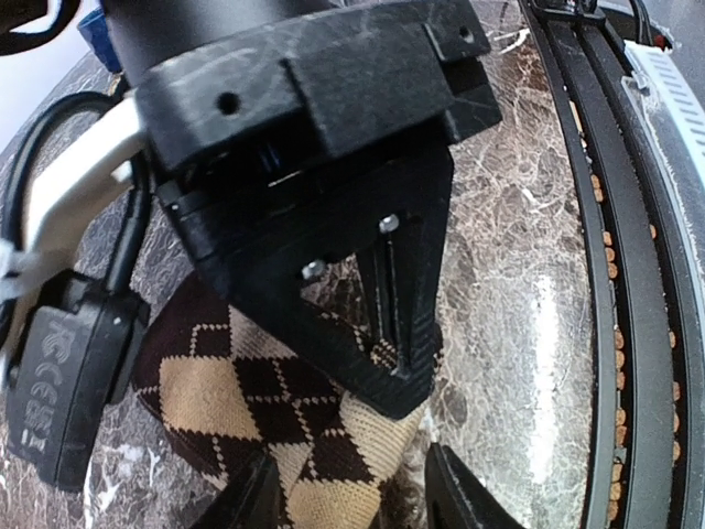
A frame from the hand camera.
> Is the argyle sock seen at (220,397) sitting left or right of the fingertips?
Left.
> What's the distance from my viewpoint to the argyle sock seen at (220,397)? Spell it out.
Thirteen centimetres.
